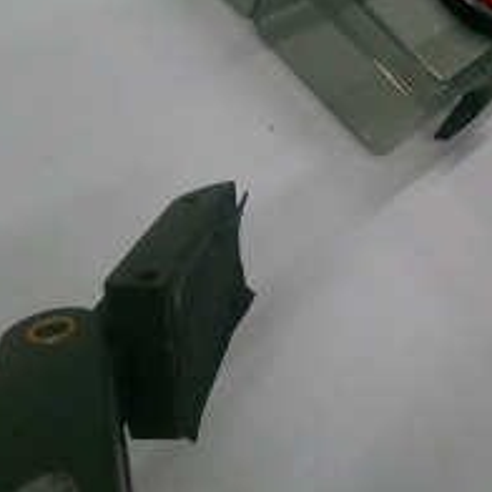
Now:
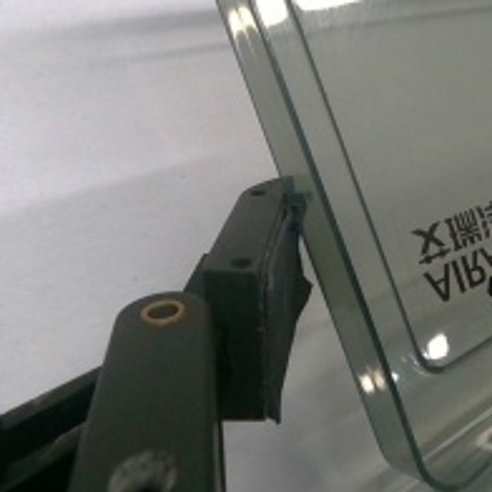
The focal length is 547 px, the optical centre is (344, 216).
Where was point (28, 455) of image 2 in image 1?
on the gripper
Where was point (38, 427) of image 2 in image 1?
on the gripper
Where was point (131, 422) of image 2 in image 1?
on the gripper
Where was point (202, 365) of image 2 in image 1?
on the gripper
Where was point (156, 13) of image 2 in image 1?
out of view
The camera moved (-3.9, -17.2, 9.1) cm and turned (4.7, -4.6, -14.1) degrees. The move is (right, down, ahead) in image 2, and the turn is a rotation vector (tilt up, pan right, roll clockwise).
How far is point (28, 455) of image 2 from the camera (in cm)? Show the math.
Match in image 1: it moves with the camera, so can't triangulate
Estimated depth ≈ 6.0 cm
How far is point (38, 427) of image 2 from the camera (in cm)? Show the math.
Match in image 1: it moves with the camera, so can't triangulate
Estimated depth ≈ 6.2 cm
